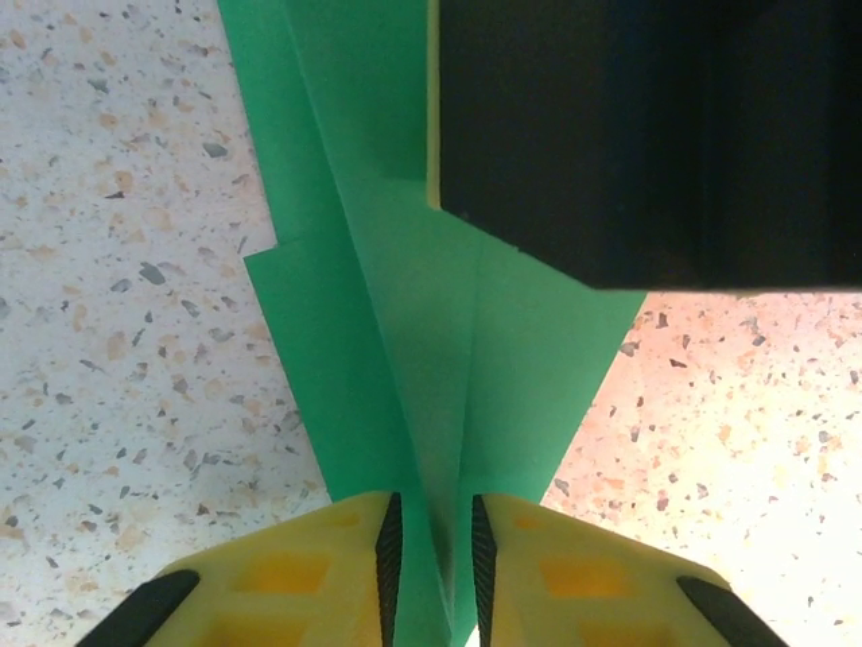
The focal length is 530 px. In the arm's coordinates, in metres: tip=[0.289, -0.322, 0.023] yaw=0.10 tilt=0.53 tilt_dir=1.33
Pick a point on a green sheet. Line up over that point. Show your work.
Green sheet: at (447, 360)
Where the gripper would land: (428, 498)
Gap right in the picture: about 0.003 m
Gap up in the picture: about 0.027 m
Picture right, in the arm's axes = (cos(yaw), sin(yaw)) = (cos(0.10), sin(0.10)) = (0.995, 0.100)
Picture up, in the arm's axes = (-sin(yaw), cos(yaw)) = (-0.100, 0.995)
Move = gap right * picture right + gap up * picture up = 0.003 * (0.995, 0.100) + 0.027 * (-0.100, 0.995) = (0.000, 0.027) m
New position = tip + move = (0.289, -0.322) + (0.000, 0.027) = (0.289, -0.295) m
Length of the move = sqrt(0.000^2 + 0.027^2) = 0.027 m
Lined up before moving (within 0.02 m)? 0.027 >= 0.02, so no
